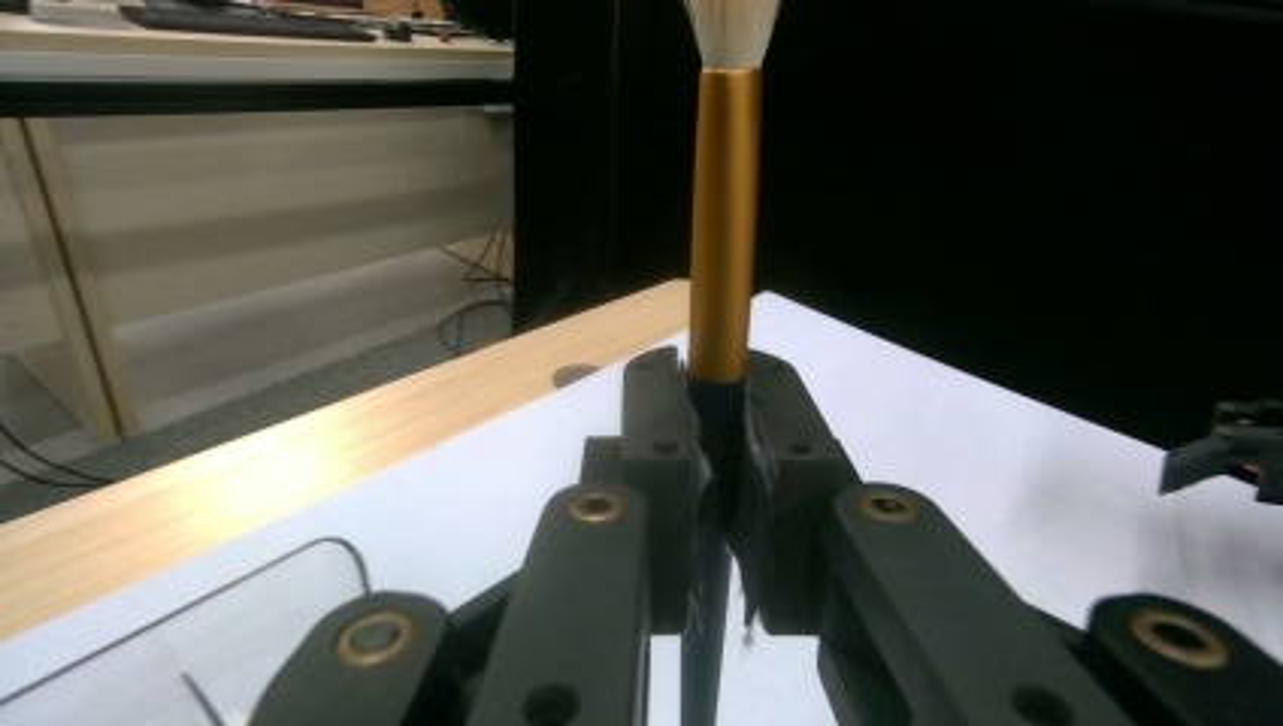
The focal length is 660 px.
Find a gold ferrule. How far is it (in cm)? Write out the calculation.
Location: (727, 128)
Endpoints: (718, 382), (730, 71)
Apparent size = sqrt((730 - 718)^2 + (382 - 71)^2) = 311 px
Physical size ≈ 4.1 cm
Distance from the camera = focal length * physical size / apparent size = 660 * 4.1 / 311 = 8.7 cm
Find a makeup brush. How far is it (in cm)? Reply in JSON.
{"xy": [715, 264], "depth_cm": 8.8}
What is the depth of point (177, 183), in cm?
121.5
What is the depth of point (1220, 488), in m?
0.47
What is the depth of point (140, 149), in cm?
114.6
